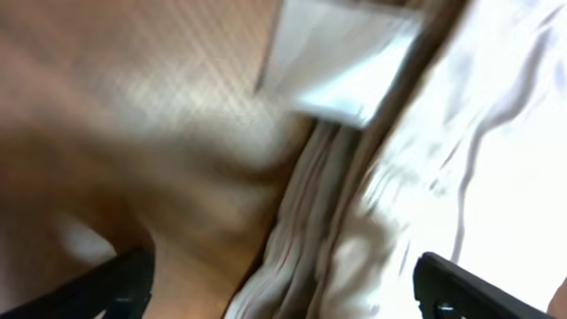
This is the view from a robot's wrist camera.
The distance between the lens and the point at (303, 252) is 12.4 cm.
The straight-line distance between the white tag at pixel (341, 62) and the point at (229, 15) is 4.3 cm.
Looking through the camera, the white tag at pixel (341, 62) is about 10.6 cm away.
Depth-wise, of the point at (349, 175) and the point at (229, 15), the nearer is the point at (229, 15).
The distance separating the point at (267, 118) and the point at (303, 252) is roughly 6.0 cm.
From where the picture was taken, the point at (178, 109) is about 8.9 cm away.
